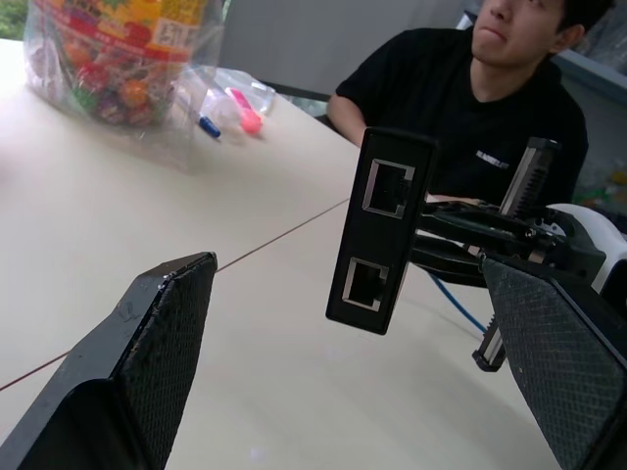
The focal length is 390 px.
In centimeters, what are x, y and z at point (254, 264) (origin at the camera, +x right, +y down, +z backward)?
(-4.6, 2.2, -30.7)

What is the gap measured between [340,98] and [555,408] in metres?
0.94

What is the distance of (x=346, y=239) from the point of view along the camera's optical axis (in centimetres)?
11.6

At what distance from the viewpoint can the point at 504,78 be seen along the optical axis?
0.82m

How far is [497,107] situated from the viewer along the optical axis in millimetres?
844

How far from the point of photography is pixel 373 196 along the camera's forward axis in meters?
0.11

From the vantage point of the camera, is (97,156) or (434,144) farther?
(97,156)

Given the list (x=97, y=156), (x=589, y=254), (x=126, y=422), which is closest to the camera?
(x=126, y=422)

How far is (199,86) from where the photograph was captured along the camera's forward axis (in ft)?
1.33

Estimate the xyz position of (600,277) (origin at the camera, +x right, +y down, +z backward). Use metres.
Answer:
(0.108, 0.015, -0.144)

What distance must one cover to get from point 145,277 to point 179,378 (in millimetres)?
21

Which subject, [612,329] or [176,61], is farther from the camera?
[176,61]

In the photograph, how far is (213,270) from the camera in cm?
10.1

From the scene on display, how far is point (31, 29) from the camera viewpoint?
1.056ft

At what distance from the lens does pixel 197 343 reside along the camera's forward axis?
87mm

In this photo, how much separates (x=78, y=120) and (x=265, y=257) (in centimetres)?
21.7

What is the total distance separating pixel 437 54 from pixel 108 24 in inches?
30.57

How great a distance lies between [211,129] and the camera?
459 millimetres

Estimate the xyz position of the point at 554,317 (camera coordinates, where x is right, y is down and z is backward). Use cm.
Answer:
(4.6, 1.5, -7.2)

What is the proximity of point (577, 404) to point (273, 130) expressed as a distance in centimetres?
57.0

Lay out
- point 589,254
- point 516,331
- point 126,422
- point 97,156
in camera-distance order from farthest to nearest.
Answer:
point 97,156 > point 589,254 > point 516,331 > point 126,422

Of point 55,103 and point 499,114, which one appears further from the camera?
point 499,114

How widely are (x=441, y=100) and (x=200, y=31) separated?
0.67 m
